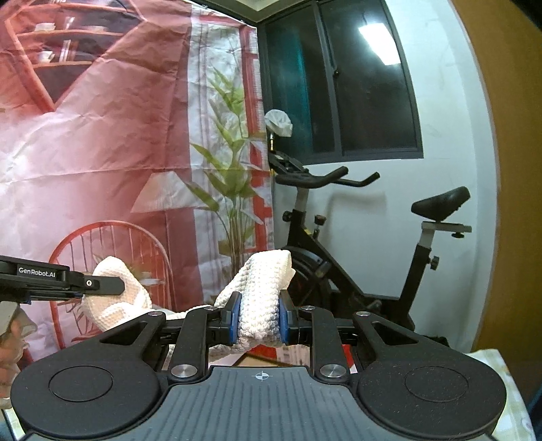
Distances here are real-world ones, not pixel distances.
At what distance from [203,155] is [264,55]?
1425 mm

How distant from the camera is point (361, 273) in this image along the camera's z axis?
1.287 meters

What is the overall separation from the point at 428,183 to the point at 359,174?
0.376 m

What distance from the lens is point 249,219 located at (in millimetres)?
1064

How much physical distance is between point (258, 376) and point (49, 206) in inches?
29.06

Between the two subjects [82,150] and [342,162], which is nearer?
[82,150]

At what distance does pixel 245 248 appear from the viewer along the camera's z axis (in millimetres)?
1064

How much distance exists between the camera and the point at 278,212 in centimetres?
138.9

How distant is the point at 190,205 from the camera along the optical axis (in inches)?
33.74

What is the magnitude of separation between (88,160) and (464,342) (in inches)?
67.23

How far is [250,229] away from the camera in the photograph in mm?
1073

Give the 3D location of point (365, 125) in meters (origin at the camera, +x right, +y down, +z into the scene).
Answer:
(0.629, -0.666, 1.299)

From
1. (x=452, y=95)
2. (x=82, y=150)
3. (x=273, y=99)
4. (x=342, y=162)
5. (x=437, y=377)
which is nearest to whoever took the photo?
(x=437, y=377)

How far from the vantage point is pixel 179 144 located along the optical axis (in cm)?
79.9

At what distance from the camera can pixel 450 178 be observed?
923 mm

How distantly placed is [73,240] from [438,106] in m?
1.588

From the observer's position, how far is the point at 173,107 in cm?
76.3

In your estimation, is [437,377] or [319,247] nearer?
[437,377]

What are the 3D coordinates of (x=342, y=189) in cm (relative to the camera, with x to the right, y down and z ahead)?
(45.3, -26.2, 130.9)

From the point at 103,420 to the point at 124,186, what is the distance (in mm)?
767

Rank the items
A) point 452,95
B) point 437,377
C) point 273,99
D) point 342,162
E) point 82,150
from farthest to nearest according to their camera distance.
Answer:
1. point 273,99
2. point 342,162
3. point 452,95
4. point 82,150
5. point 437,377

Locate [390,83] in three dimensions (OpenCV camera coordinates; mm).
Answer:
(761, -893, 1120)

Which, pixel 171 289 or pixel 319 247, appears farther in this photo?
pixel 319 247
